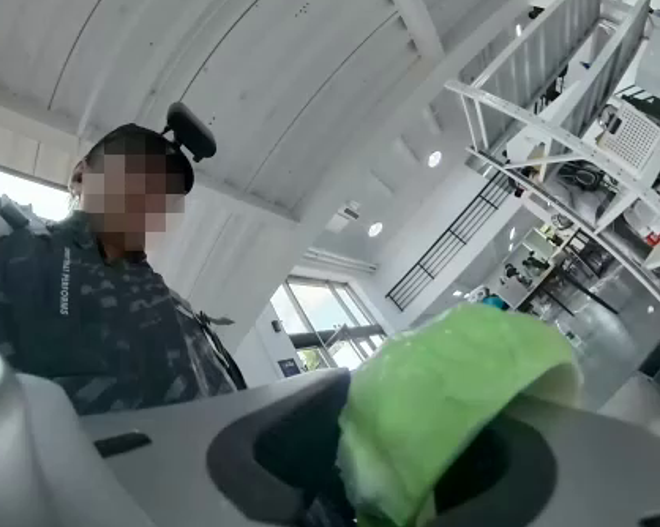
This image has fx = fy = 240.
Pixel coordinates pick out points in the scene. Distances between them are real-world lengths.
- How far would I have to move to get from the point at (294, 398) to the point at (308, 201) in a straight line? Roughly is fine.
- About 203 centimeters
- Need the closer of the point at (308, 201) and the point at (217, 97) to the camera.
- The point at (217, 97)
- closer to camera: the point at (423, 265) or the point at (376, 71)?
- The point at (376, 71)
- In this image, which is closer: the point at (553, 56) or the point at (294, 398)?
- The point at (294, 398)
